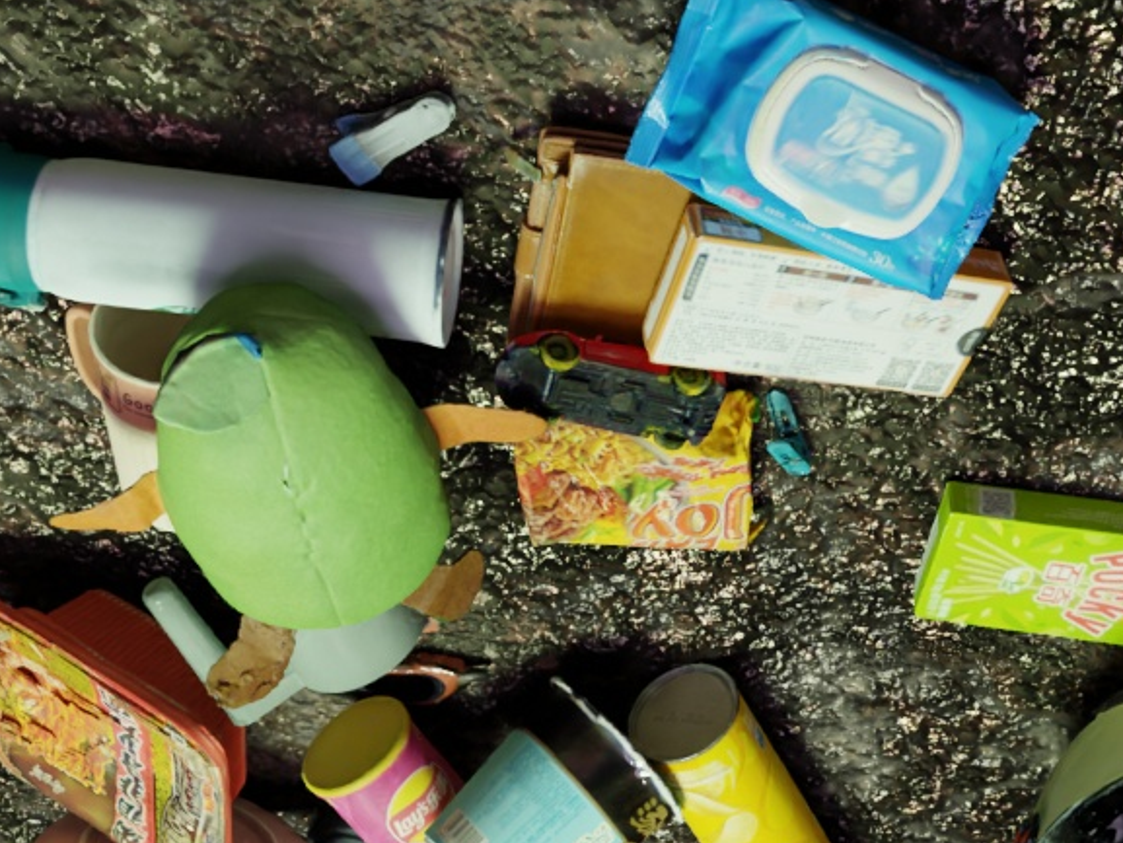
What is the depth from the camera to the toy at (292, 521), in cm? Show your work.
Edge pixels: (408, 392), (207, 690)
Physical size across the view ~ 16.5 cm
Apparent size = sqrt((408 - 207)**2 + (690 - 392)**2) = 359 px
Focal length ~ 1790 px
Distance = focal length * physical size / apparent size = 1790 * 16.5 / 359 = 82.3 cm
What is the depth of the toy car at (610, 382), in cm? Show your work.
Edge pixels: (498, 361), (718, 412)
Physical size across the view ~ 10.5 cm
Apparent size = sqrt((718 - 498)**2 + (412 - 361)**2) = 226 px
Distance = focal length * physical size / apparent size = 1790 * 10.5 / 226 = 83.2 cm
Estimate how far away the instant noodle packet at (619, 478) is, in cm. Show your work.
Edge pixels: (513, 469), (751, 469)
Physical size across the view ~ 12.0 cm
Apparent size = 751 - 513 = 238 px
Distance = focal length * physical size / apparent size = 1790 * 12.0 / 238 = 90.3 cm
